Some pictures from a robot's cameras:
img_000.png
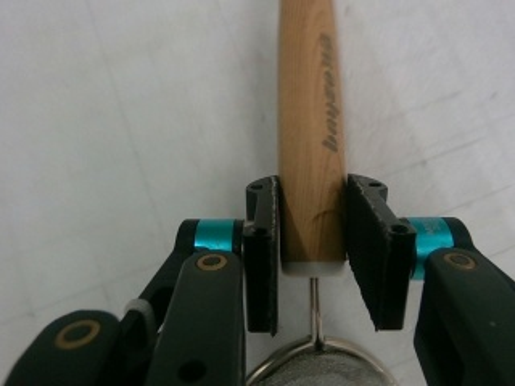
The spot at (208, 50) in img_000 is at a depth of 0.141 metres.
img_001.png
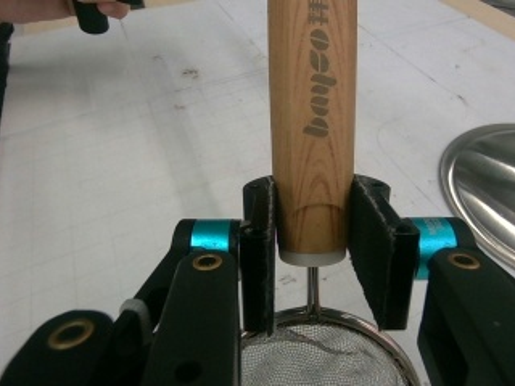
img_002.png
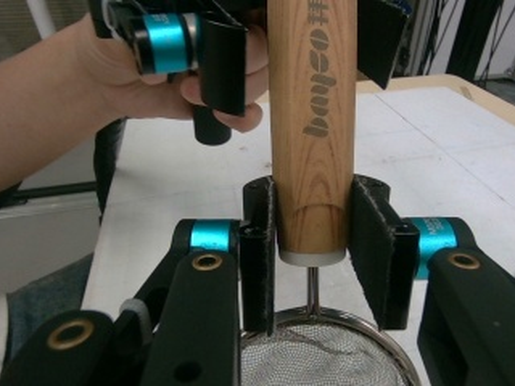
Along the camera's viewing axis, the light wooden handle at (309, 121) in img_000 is 0.091 metres out.
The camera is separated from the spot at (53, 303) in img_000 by 0.122 metres.
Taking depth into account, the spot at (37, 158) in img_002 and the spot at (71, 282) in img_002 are 0.168 metres apart.
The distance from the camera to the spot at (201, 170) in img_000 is 0.130 metres.
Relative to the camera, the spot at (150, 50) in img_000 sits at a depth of 0.141 metres.
